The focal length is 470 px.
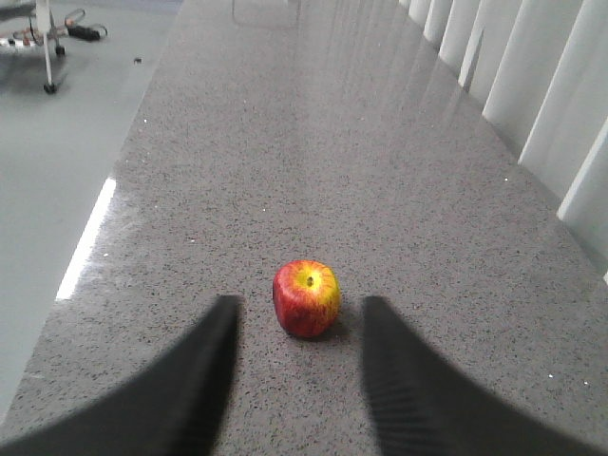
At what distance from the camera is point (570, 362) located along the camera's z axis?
50.4cm

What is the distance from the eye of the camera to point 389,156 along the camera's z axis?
0.786 metres

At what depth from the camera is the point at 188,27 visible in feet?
3.777

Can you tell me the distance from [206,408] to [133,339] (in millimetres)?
416

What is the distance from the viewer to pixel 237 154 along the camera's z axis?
29.10 inches

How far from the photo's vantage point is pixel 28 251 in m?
1.645

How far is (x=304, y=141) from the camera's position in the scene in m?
0.792

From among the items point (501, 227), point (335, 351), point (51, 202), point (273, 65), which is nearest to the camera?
point (335, 351)

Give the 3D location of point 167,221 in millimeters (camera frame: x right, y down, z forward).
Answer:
(-172, 12, 601)

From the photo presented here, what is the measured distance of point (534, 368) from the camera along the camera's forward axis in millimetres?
493

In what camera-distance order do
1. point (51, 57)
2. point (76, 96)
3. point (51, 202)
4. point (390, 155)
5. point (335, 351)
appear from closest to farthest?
point (335, 351) < point (390, 155) < point (51, 202) < point (76, 96) < point (51, 57)

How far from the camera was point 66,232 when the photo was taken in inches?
68.30

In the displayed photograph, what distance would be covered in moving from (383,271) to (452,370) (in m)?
0.495

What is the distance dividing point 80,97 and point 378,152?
222.6 cm

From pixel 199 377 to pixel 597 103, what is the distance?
75.8 cm

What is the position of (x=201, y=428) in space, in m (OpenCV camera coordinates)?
(-0.018, 0.038, 0.083)

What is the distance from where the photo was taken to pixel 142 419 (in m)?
0.070

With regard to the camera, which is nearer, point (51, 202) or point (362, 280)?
point (362, 280)

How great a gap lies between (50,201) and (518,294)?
1790 mm

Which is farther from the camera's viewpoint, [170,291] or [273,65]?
[273,65]

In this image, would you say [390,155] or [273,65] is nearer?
[390,155]

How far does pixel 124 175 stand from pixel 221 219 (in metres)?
0.167

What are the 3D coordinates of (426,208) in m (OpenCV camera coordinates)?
(0.179, -0.006, 0.684)
